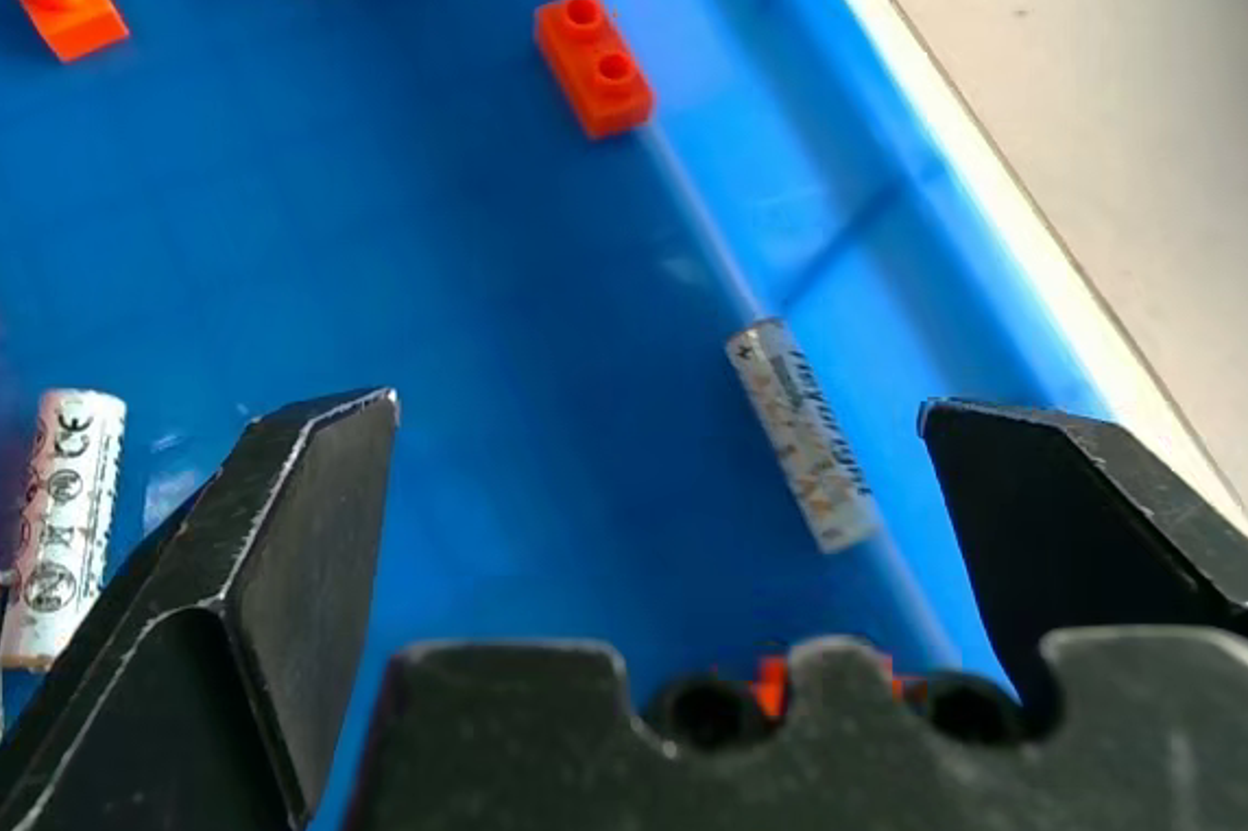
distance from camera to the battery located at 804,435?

164 millimetres, roughly.

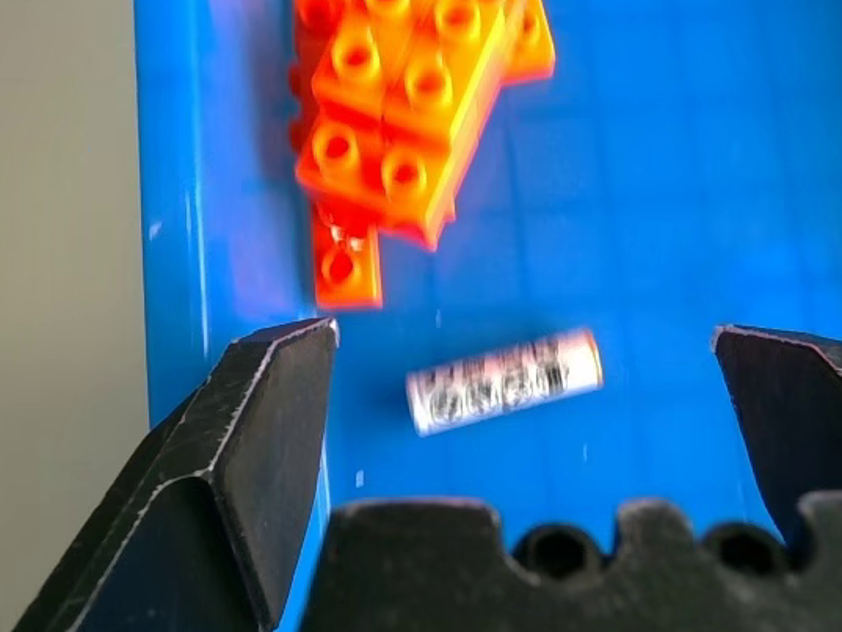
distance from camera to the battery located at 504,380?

145 millimetres, roughly.

